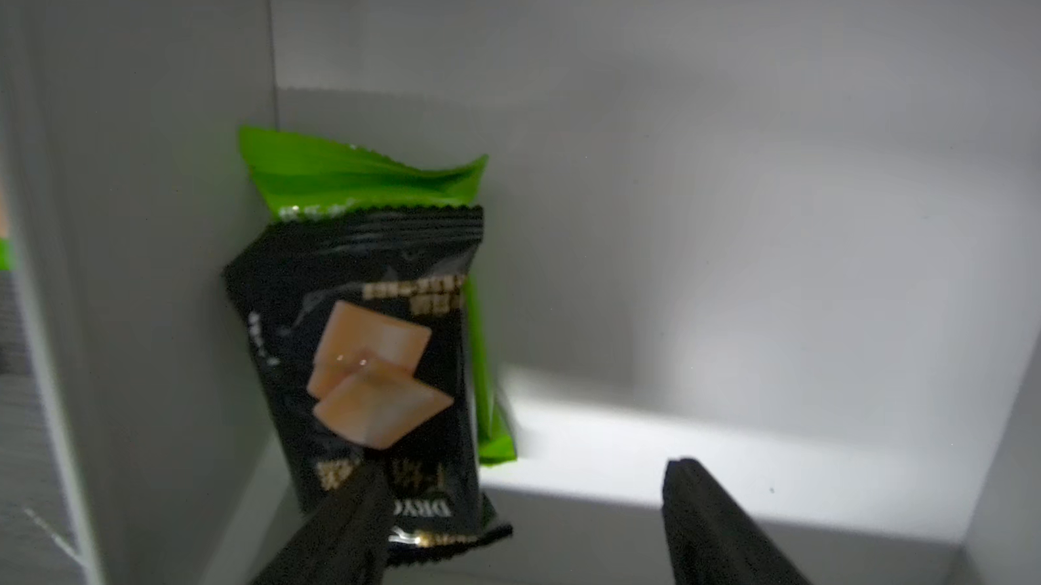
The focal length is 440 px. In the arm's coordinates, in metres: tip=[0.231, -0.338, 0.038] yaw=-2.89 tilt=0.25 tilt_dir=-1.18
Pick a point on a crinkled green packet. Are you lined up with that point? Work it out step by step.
Crinkled green packet: pixel (356, 173)
Going straight down, the gripper lands at: (514, 436)
Gap right in the image ≈ -0.034 m
Gap up in the image ≈ 0.064 m
Image right, in the arm's axes = (cos(yaw), sin(yaw)) = (cos(-2.89), sin(-2.89)) = (-0.969, -0.249)
Image up, in the arm's axes = (-sin(yaw), cos(yaw)) = (0.249, -0.969)
Move = gap right * image right + gap up * image up = -0.034 * (-0.969, -0.249) + 0.064 * (0.249, -0.969) = (0.049, -0.054) m
New position = tip + move = (0.231, -0.338) + (0.049, -0.054) = (0.280, -0.392) m
Length of the move = sqrt(0.049^2 + (-0.054)^2) = 0.073 m
Lined up (within 0.02 m)? 0.073 >= 0.02, so no
